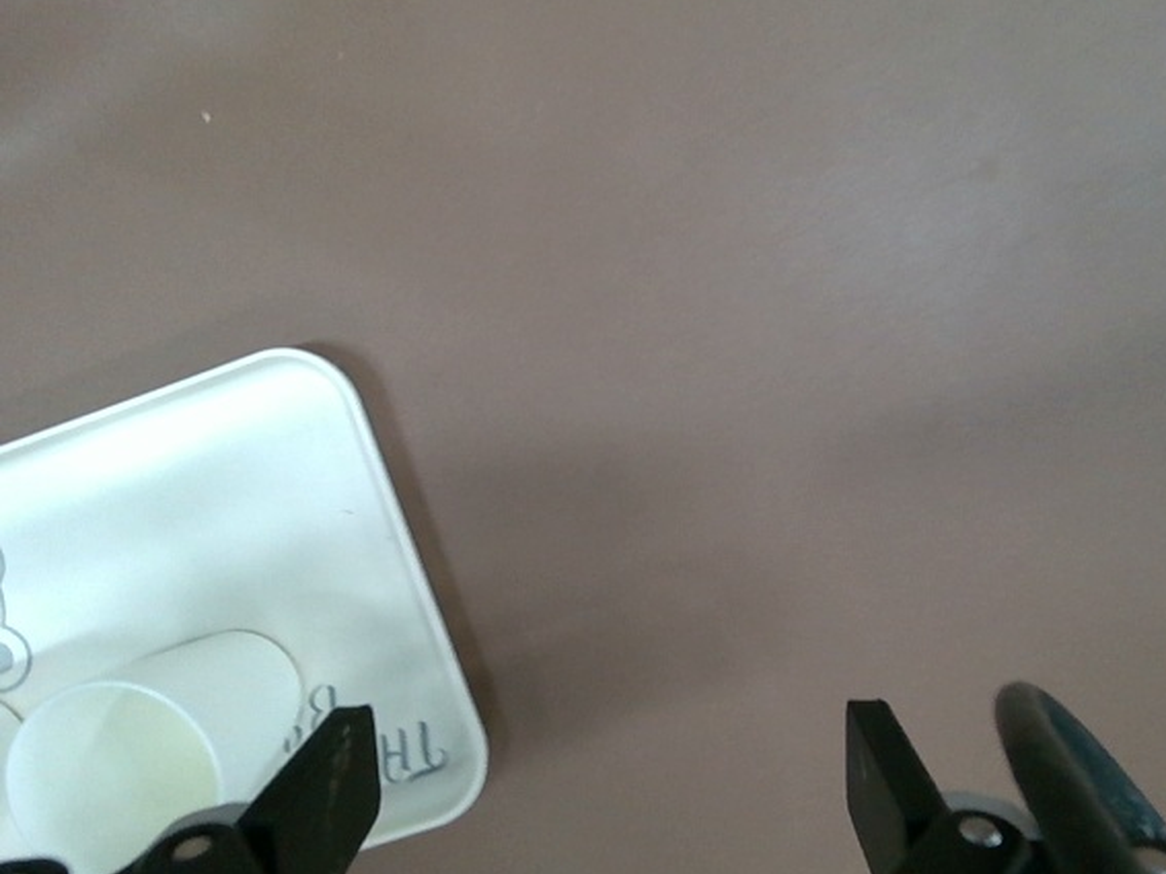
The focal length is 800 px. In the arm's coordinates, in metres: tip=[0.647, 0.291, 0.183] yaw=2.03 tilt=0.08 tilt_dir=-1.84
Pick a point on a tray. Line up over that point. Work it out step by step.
Tray: pixel (229, 525)
Spot straight below the gripper: (659, 534)
Offset right in the image ~ -0.191 m
Offset up in the image ~ 0.005 m
Image right, in the arm's axes = (cos(yaw), sin(yaw)) = (cos(2.03), sin(2.03)) = (-0.443, 0.896)
Image up, in the arm's axes = (-sin(yaw), cos(yaw)) = (-0.896, -0.443)
Move = offset right * image right + offset up * image up = -0.191 * (-0.443, 0.896) + 0.005 * (-0.896, -0.443) = (0.080, -0.173) m
New position = tip + move = (0.647, 0.291) + (0.080, -0.173) = (0.727, 0.118) m
Length of the move = sqrt(0.080**2 + (-0.173)**2) = 0.191 m
Lined up to begin with (within 0.02 m)? 0.191 >= 0.02, so no
